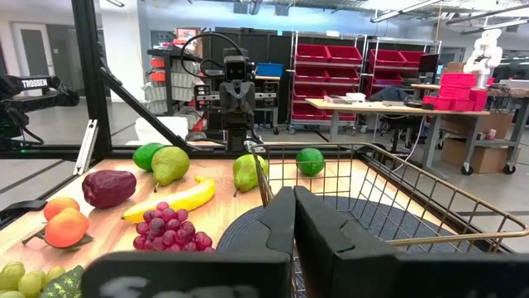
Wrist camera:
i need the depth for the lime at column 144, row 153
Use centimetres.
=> Approximately 62 cm.
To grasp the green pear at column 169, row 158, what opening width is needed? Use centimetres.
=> Approximately 8 cm.
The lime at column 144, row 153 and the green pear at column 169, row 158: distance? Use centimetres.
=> Approximately 9 cm.
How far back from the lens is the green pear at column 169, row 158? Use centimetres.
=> Approximately 57 cm.
